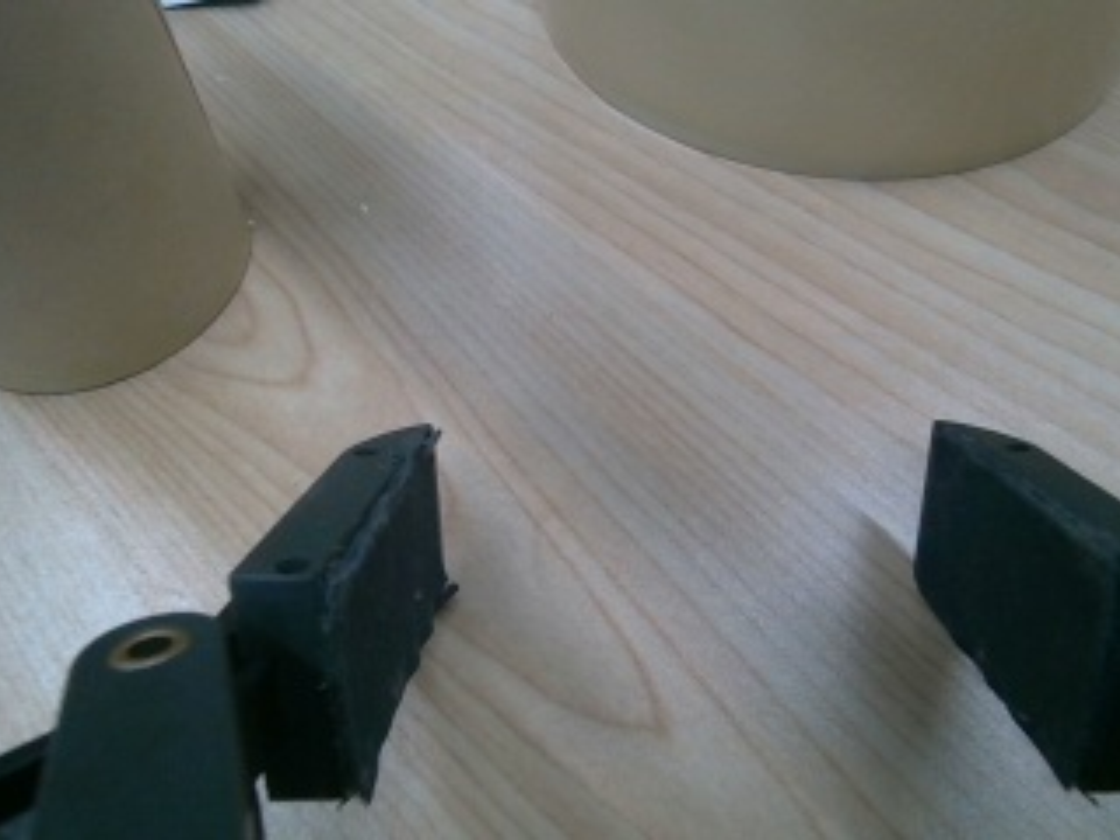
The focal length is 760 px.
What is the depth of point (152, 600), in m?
0.10
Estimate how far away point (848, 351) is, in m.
0.12
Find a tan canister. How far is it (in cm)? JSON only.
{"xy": [855, 78], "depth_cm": 12.8}
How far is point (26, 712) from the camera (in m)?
0.10
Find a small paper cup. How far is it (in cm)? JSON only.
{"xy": [33, 194], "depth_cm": 9.4}
